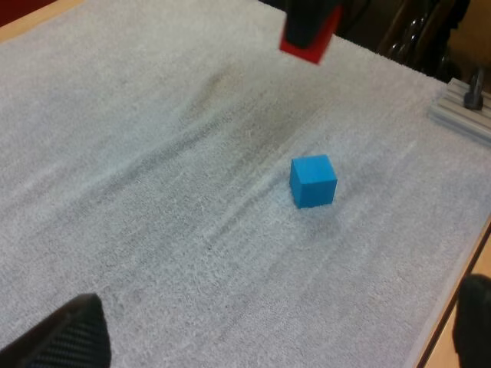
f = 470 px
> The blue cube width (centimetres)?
5.2 cm.
